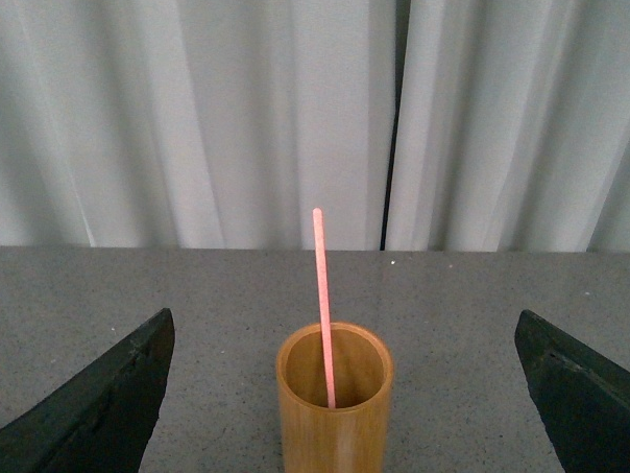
- Looking at the image, how far left or right of the fingertips is the cup at (342,439)?
- right: 1.7 cm
- Project the fingertip-to-pinkish-red chopstick at (319,238) vector onto the approach axis: how long is it?
- 18.8 cm
- camera image wise should i go up or down to be aiming at the cup at (342,439)
- down
